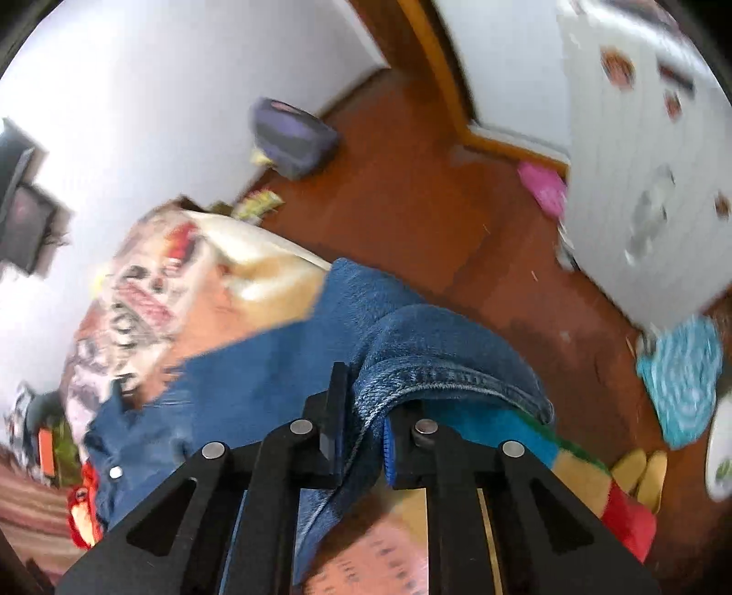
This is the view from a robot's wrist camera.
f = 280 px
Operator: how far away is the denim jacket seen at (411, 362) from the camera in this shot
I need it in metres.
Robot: 0.092m
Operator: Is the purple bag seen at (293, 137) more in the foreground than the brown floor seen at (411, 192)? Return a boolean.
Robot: false
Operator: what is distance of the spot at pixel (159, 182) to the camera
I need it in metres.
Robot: 1.042m
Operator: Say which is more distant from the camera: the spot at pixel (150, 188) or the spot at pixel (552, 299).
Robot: the spot at pixel (150, 188)
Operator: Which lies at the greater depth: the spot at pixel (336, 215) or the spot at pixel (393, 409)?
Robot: the spot at pixel (336, 215)
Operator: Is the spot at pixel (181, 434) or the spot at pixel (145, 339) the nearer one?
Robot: the spot at pixel (181, 434)
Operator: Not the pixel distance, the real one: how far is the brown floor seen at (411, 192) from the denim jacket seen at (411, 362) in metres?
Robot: 0.913m
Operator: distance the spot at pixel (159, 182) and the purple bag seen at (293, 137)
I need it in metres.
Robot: 0.704m
